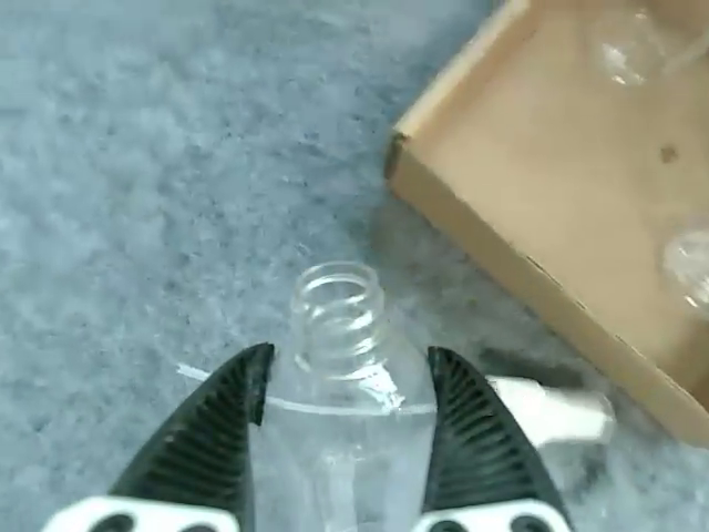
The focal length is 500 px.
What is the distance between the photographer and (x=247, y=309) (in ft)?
0.612

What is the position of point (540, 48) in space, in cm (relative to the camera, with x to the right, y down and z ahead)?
(7.5, -9.4, 21.7)

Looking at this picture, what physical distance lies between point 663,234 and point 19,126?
25.9cm

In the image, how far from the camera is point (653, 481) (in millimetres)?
185

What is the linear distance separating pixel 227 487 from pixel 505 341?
13.5 cm

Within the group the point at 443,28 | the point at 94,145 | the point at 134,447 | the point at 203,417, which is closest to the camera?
the point at 203,417

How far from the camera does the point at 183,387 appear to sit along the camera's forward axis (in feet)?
0.587

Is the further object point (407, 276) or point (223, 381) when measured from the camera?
point (407, 276)

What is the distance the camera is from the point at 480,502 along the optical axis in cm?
8.0

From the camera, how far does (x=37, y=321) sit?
0.179 meters

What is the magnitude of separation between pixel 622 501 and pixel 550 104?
158 mm

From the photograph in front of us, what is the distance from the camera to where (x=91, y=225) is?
0.188 meters

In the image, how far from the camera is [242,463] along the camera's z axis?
0.087 meters

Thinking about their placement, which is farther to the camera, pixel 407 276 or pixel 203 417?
pixel 407 276

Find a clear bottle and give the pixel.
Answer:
(338, 310)

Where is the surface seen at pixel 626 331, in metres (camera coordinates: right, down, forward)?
(0.101, 0.025, 0.195)

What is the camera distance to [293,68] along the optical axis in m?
0.208

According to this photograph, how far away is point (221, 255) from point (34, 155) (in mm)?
81
